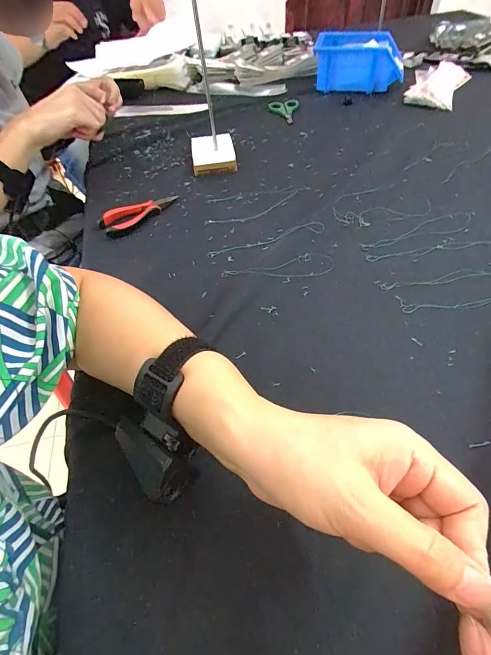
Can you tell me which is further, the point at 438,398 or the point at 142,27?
the point at 142,27

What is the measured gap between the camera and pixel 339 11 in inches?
68.75

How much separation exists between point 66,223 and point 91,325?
507 mm

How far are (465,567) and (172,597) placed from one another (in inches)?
10.39

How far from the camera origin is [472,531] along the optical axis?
151 millimetres

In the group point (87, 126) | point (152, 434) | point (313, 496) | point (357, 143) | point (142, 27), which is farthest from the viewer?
point (142, 27)

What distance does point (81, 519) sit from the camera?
30.0 cm

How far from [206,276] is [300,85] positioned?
0.61 m

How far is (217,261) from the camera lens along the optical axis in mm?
422

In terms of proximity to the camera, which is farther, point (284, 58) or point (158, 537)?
point (284, 58)

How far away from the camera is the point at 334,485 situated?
0.508 feet

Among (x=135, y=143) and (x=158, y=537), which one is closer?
(x=158, y=537)

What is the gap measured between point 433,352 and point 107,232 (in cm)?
41.8

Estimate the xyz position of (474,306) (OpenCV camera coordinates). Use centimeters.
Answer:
(23.7, -2.1, 35.5)

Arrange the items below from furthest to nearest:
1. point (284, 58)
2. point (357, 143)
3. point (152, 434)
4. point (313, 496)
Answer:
point (284, 58) → point (357, 143) → point (152, 434) → point (313, 496)

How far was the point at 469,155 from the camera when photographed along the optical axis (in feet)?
1.77

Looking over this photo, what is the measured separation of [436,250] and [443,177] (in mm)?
171

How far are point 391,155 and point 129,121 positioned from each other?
0.54 meters

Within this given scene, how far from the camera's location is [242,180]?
53.7 cm

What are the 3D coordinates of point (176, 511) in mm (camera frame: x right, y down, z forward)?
(-64, 171, 318)

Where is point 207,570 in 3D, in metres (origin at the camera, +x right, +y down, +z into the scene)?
(-0.035, 0.219, 0.311)

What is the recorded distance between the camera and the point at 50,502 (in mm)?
342

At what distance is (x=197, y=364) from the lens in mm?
220
